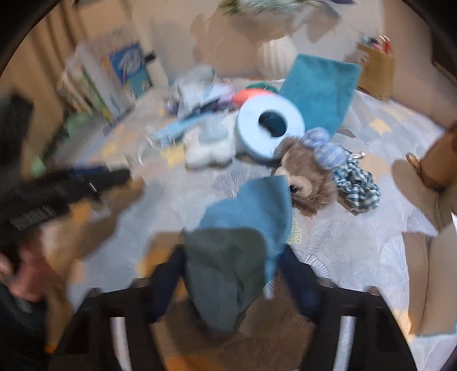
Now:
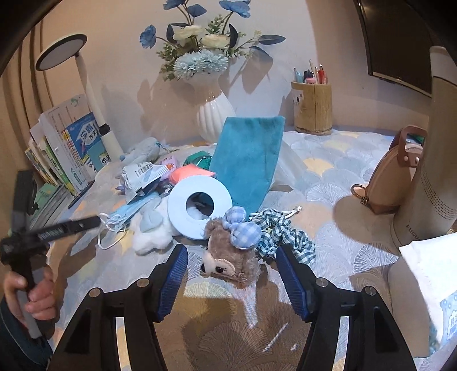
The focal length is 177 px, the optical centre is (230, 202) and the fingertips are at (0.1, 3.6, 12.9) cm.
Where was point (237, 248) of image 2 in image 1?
[319, 167]
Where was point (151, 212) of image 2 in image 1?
[214, 124]
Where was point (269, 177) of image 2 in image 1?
[341, 115]
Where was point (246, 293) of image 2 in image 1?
[312, 221]
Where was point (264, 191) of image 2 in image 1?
[336, 127]
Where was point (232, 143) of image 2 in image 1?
[304, 77]
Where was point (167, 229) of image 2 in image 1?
[231, 143]
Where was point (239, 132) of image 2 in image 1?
[312, 69]
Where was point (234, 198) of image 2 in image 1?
[307, 125]
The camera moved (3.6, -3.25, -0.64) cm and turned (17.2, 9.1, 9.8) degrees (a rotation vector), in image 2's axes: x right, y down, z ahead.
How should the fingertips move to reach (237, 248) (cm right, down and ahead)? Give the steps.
Same point in image 1: (319, 167)
Lens distortion: too large to triangulate
Estimated depth ≈ 12.6 cm
Right of the camera = (x − centre x) × depth ÷ focal length = (237 − 230) × 12.6 ÷ 177 = 0.5 cm
Down from the camera = (y − centre y) × depth ÷ focal length = (248 − 202) × 12.6 ÷ 177 = 3.3 cm
Offset = (right, down, depth) − fingertips = (0.5, 3.3, 12.6) − (0.1, 3.6, 12.9) = (0.4, -0.3, -0.3) cm
Between the fingers? yes
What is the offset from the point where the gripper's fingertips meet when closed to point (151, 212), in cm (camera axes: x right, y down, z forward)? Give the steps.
Same point in image 1: (214, 124)
Lens distortion: too large to triangulate
Estimated depth ≈ 18.3 cm
Right of the camera ≈ -8.8 cm
Down from the camera ≈ 1.2 cm
Offset = (right, down, depth) − fingertips = (-8.8, 1.2, 18.3) − (0.1, 3.6, 12.9) = (-8.9, -2.4, 5.4) cm
Between the fingers? no
